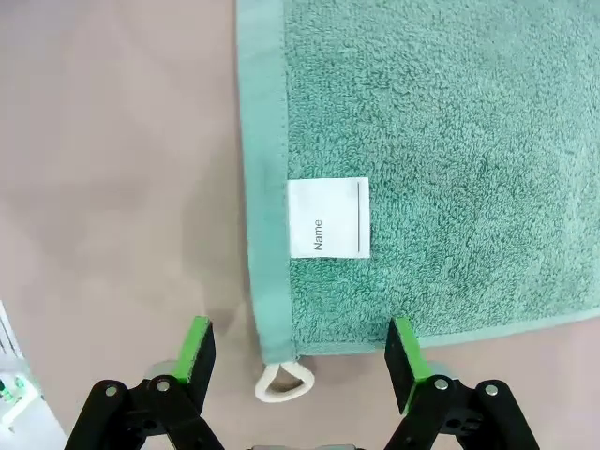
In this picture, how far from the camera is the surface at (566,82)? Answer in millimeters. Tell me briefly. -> Close to 114 millimetres.
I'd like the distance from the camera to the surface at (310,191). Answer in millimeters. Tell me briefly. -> It's about 131 millimetres away.
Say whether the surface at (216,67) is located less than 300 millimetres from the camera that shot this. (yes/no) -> yes
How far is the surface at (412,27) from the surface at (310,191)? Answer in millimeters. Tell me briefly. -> About 78 millimetres apart.
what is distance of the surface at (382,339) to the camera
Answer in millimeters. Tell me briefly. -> It's about 150 millimetres away.
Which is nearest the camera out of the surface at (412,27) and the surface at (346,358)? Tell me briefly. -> The surface at (412,27), by the look of it.
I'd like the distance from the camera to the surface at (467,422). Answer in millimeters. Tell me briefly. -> Looks like 82 millimetres.
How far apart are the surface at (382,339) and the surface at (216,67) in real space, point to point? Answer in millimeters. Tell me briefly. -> I get 137 millimetres.
